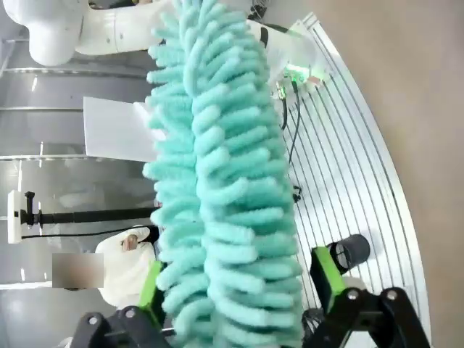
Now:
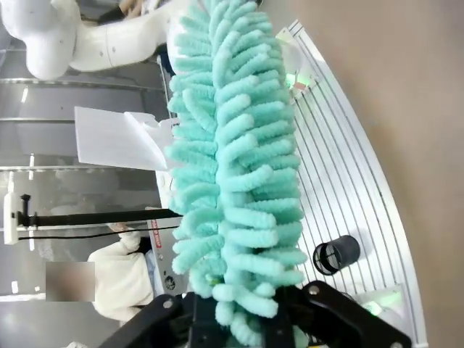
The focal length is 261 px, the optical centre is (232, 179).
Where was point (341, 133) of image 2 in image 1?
[354, 129]
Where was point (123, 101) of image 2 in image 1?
[134, 90]
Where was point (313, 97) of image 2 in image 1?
[327, 91]
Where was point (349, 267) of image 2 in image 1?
[358, 267]
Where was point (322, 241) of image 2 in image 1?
[332, 239]
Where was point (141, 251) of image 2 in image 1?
[149, 240]
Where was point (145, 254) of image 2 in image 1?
[153, 243]
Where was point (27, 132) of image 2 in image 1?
[37, 121]
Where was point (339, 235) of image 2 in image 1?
[350, 234]
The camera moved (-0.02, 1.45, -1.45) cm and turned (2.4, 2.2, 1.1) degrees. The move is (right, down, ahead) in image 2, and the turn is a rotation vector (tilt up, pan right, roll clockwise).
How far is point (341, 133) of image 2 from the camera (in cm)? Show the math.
Match in image 1: (354, 129)
Lens distortion: too large to triangulate
Depth by eye ≈ 63.4 cm
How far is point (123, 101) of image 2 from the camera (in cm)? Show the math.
Match in image 1: (134, 90)
Lens distortion: too large to triangulate
Depth by eye ≈ 326.2 cm
